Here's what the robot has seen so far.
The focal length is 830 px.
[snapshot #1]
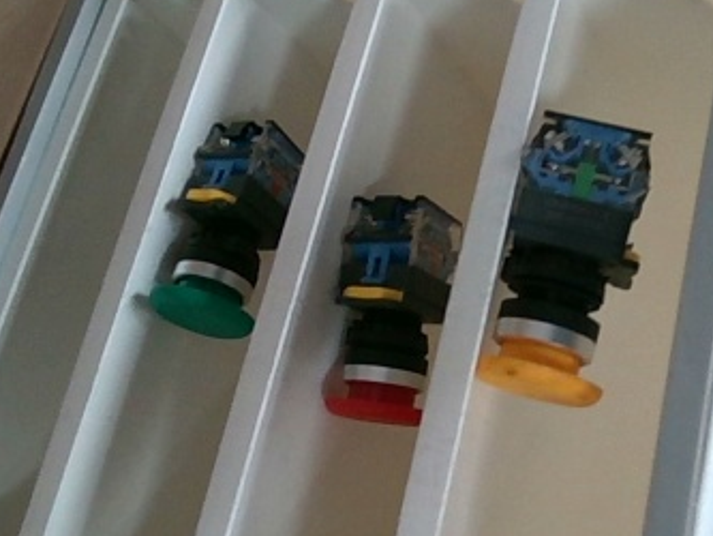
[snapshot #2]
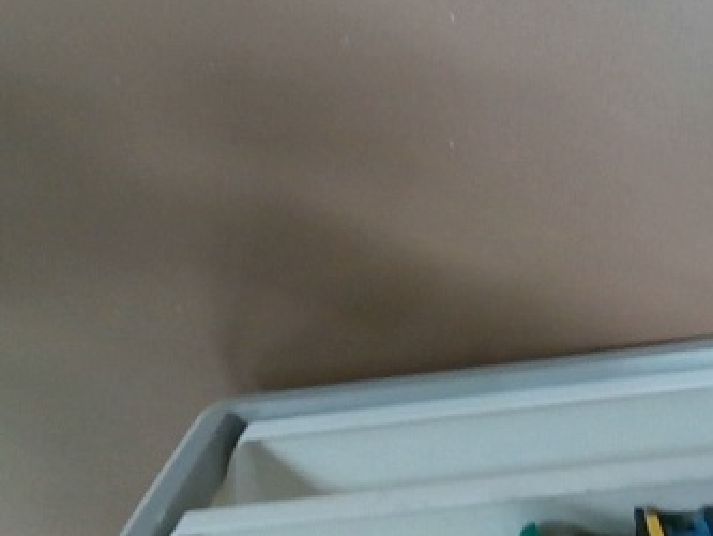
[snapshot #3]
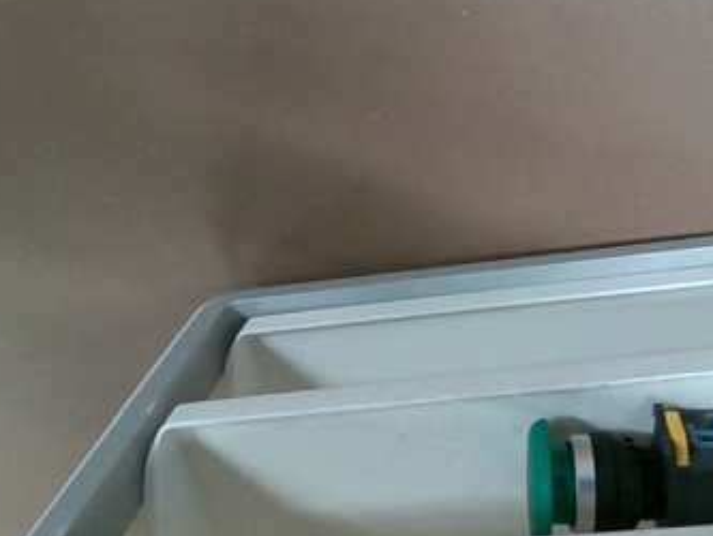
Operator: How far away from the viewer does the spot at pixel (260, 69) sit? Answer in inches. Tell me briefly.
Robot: 12.2 in.
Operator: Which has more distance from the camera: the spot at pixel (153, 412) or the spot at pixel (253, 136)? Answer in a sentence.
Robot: The spot at pixel (253, 136) is more distant.
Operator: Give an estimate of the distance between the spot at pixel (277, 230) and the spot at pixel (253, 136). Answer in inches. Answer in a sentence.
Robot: I'd say 1.5 in.
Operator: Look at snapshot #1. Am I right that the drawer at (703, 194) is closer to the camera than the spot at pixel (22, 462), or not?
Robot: yep
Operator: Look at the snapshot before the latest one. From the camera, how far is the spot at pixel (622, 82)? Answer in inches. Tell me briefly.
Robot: Roughly 11.5 in.
